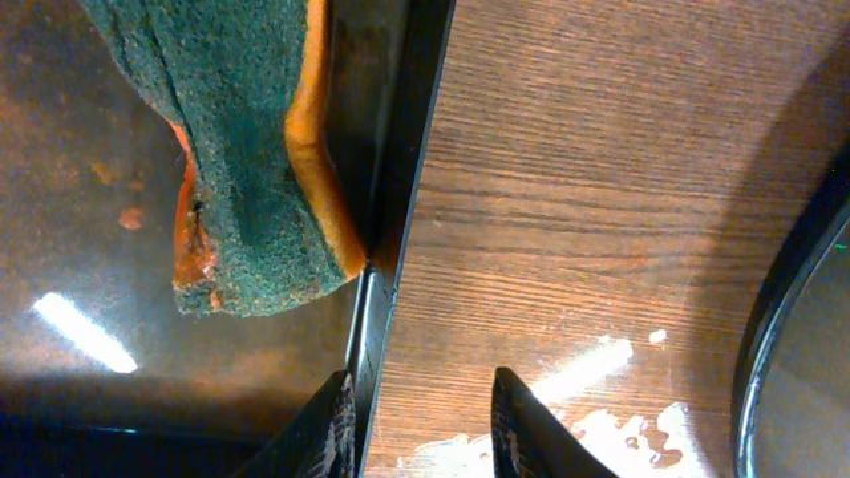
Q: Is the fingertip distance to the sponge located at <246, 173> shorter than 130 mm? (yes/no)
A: Yes.
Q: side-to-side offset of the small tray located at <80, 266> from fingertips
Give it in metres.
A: Something like 0.119 m to the left.
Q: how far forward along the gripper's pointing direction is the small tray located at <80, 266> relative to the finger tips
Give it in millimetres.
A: Roughly 57 mm.
